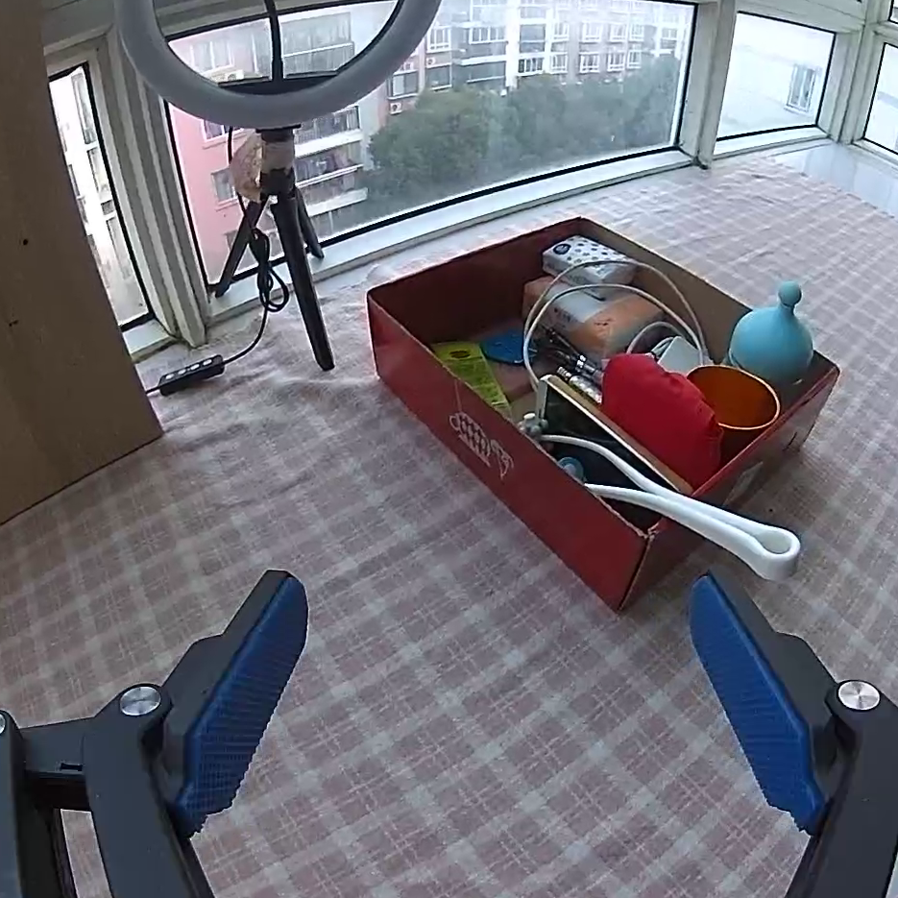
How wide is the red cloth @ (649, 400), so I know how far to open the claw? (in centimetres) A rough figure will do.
roughly 5 centimetres

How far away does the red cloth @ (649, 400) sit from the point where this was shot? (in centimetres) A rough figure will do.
roughly 36 centimetres

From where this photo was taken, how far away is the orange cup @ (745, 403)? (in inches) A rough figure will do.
roughly 16 inches

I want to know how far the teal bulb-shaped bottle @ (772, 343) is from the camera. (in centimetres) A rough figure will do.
roughly 39 centimetres

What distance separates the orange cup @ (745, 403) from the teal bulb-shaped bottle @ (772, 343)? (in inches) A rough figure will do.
roughly 2 inches

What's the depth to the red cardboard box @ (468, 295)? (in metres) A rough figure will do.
roughly 0.53 metres

